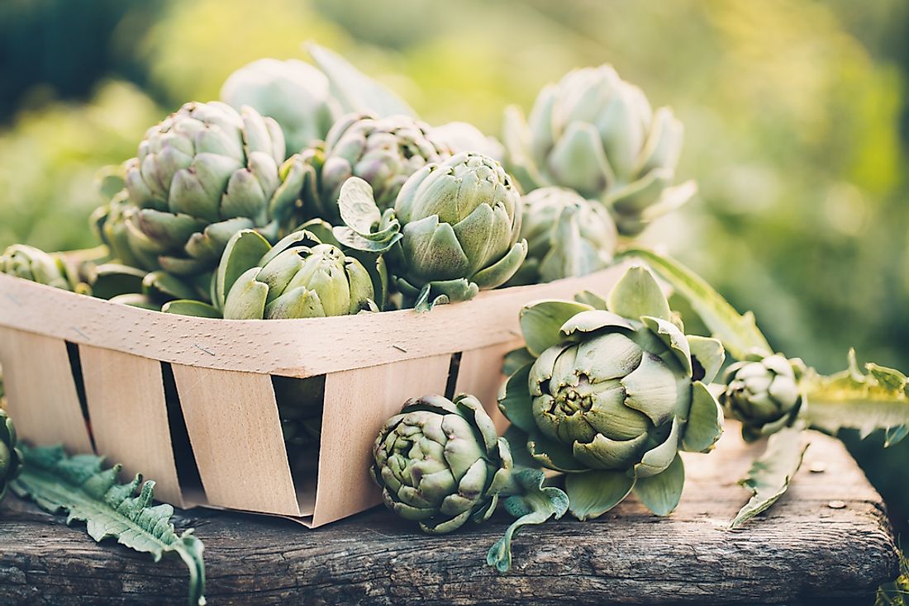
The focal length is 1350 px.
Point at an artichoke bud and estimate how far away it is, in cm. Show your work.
Pixel: (601, 145)
Opposite edges: (510, 109), (693, 191)
Apparent size = √((693 - 510)² + (191 - 109)²) = 201 px
Actual size ≈ 10.4 cm
Distance = focal length · actual size / apparent size = 1350 · 10.4 / 201 = 69.9 cm
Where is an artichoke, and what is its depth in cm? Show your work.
Pixel: (614, 396)
Opposite edges: (592, 296), (650, 508)
Apparent size = √((650 - 592)² + (508 - 296)²) = 220 px
Actual size ≈ 9.2 cm
Distance = focal length · actual size / apparent size = 1350 · 9.2 / 220 = 56.5 cm
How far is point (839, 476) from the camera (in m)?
0.639
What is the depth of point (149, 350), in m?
0.555
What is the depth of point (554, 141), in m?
0.703
